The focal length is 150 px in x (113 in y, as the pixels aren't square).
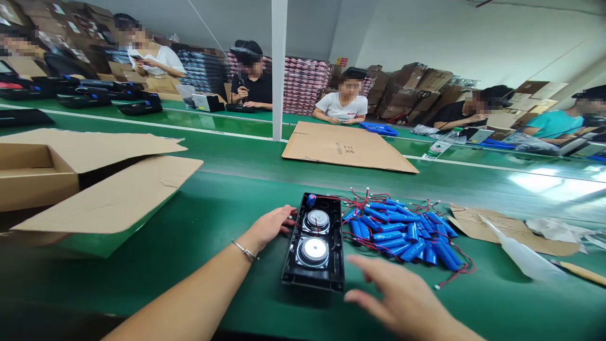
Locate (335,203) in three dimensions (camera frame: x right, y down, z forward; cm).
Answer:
(8.6, 11.2, 39.1)

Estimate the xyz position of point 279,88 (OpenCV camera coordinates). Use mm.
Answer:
(-96, -456, 623)

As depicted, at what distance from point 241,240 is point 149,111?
4.845ft

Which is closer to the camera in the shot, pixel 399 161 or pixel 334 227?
pixel 334 227

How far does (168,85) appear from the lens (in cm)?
173.7

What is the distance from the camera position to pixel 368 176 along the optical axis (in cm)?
60.6

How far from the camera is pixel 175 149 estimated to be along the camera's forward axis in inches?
14.08

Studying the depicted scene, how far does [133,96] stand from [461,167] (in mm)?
2475

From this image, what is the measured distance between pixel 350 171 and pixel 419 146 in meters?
1.839

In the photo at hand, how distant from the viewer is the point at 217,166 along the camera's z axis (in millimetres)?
534

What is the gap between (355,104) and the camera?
4.037ft

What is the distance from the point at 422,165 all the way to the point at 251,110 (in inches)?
53.88

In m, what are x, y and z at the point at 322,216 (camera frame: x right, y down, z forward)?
(0.045, 0.139, 0.343)

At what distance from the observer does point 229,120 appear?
1372mm

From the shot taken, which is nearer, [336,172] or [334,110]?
[336,172]

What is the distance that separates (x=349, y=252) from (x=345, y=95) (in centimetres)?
136.2

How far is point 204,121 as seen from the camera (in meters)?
1.286

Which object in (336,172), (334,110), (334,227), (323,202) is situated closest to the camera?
(334,227)

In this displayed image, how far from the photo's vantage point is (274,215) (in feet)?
0.975

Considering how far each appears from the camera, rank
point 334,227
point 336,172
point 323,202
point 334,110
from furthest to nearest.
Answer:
point 334,110
point 336,172
point 323,202
point 334,227

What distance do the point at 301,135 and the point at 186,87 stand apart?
1054 millimetres

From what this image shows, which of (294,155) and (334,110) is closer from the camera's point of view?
(294,155)

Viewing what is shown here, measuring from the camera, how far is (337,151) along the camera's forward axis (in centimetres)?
75.0
